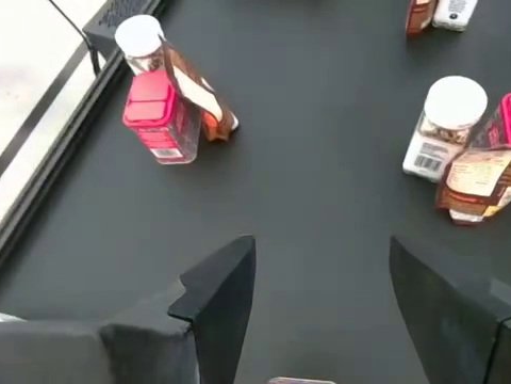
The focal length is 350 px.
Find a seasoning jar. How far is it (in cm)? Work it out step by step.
Pixel: (455, 105)
Opposite edges: (419, 118), (467, 136)
Apparent size = sqrt((467 - 419)^2 + (136 - 118)^2) = 51 px
Physical size: about 4.1 cm
Depth = focal length * physical size / apparent size = 350 * 4.1 / 51 = 28.1 cm
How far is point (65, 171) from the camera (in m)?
0.410
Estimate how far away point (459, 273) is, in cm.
7.6
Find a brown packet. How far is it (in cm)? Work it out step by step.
Pixel: (218, 126)
Opposite edges: (161, 37), (228, 139)
Apparent size = sqrt((228 - 161)^2 + (139 - 37)^2) = 122 px
Physical size: about 12.1 cm
Depth = focal length * physical size / apparent size = 350 * 12.1 / 122 = 34.7 cm
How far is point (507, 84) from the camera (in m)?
0.401
